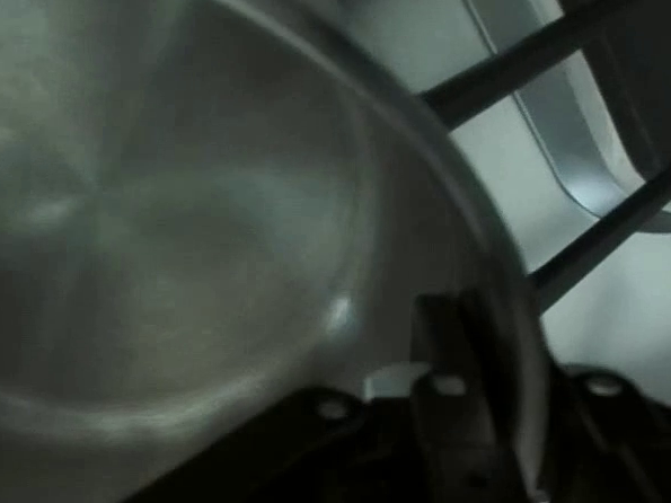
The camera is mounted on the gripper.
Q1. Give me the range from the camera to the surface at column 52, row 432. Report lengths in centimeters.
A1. 22.2 cm.

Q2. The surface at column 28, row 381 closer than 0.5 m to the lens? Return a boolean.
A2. True

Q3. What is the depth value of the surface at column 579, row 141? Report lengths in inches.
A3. 11.8 in.

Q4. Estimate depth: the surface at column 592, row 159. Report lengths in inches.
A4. 11.9 in.

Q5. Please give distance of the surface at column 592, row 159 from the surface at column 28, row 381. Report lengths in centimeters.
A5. 20.5 cm.

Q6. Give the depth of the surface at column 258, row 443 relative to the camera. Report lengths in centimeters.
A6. 11.1 cm.

